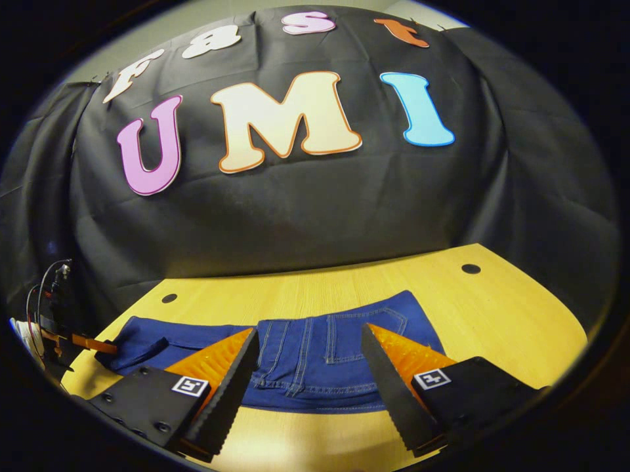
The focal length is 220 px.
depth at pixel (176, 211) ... 52 cm
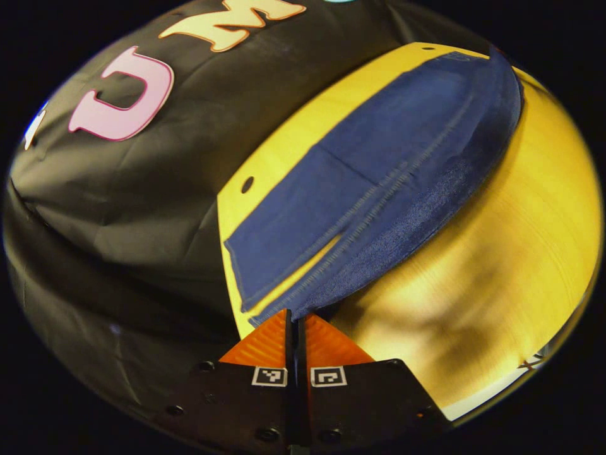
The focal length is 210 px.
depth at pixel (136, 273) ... 58 cm
